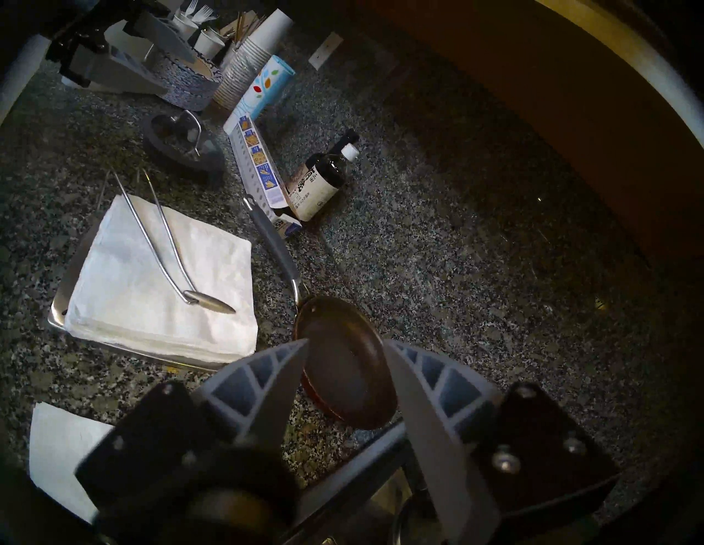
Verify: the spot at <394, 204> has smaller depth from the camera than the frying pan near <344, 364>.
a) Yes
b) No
b

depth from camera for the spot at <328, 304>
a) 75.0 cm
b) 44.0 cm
b

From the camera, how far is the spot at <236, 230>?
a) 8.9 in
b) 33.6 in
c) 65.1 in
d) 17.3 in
d

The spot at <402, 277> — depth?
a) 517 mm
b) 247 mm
a

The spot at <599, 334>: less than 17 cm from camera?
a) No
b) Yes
a

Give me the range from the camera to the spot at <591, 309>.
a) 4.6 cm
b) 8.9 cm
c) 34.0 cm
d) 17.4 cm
c

